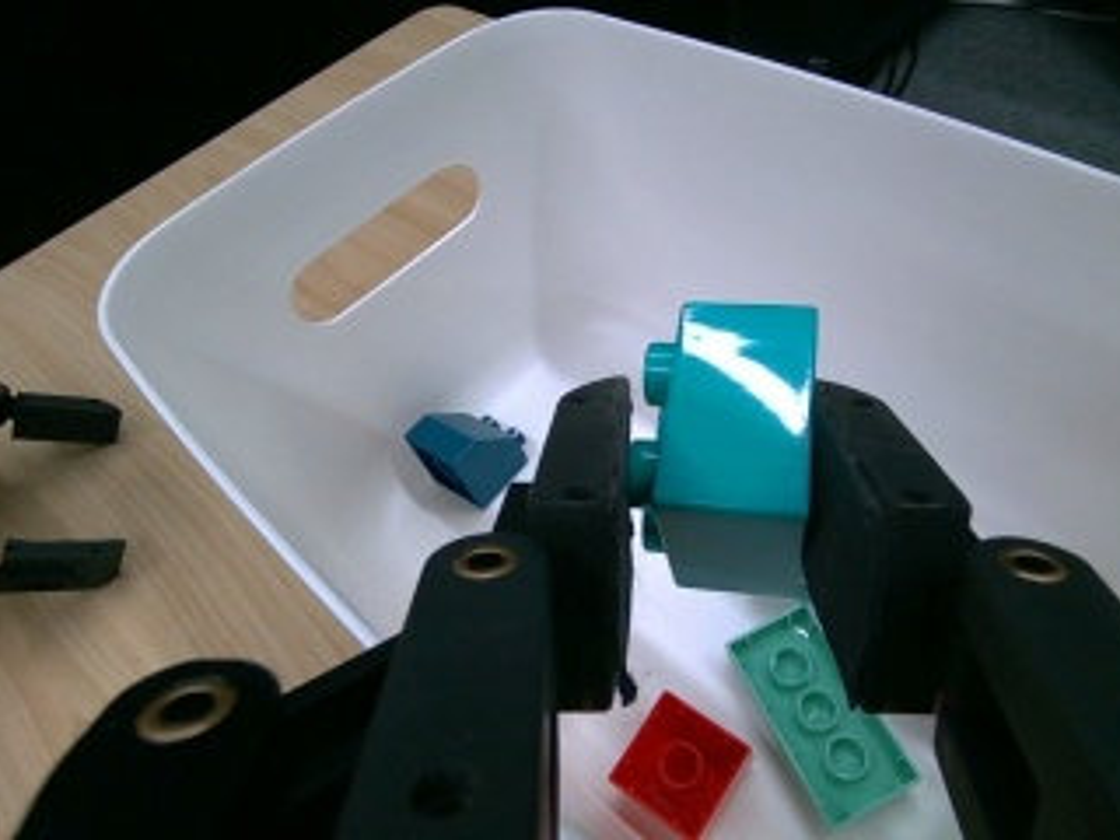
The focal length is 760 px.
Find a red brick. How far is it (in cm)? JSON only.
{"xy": [677, 768], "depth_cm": 22.3}
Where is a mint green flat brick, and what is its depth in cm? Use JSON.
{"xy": [820, 719], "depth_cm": 23.7}
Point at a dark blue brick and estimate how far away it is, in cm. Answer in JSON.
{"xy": [470, 453], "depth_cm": 29.3}
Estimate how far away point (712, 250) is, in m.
0.29
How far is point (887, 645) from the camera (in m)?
0.08
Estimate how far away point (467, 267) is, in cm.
30.3
